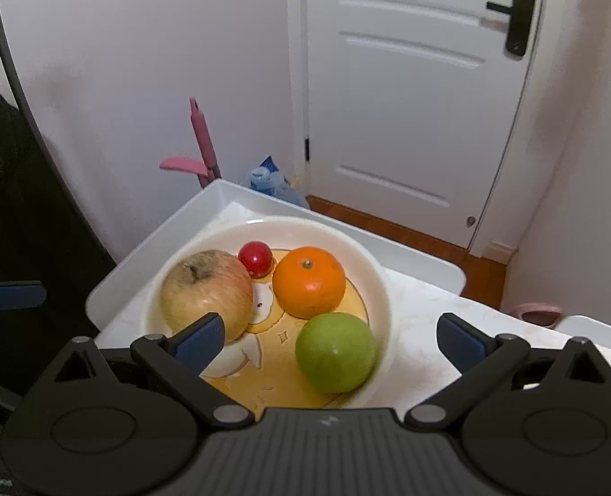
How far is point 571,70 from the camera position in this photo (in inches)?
25.03

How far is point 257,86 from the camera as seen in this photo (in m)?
1.035

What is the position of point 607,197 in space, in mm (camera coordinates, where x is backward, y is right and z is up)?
(-459, 596, 94)

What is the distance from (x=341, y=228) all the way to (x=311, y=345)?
128 millimetres

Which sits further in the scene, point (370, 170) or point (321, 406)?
point (370, 170)

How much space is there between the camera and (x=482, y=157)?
1003mm

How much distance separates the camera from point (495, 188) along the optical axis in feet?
3.441

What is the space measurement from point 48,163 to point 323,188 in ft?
4.021

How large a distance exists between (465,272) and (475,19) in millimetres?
941

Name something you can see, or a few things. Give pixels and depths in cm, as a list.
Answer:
- green apple (337, 352): 20.2 cm
- small red fruit (256, 257): 28.8 cm
- white plate (380, 288): 26.2 cm
- large yellowish-red apple (206, 293): 21.7 cm

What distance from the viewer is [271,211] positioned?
0.337m

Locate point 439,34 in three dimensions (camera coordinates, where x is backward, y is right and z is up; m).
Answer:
(-0.804, 0.394, 0.642)

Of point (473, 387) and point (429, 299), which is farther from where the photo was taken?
point (429, 299)

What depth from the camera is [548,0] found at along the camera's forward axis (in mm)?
535

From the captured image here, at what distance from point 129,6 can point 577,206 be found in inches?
45.12

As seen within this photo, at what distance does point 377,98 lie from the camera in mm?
1069

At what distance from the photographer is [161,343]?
0.305 feet

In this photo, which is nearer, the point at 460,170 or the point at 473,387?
the point at 473,387
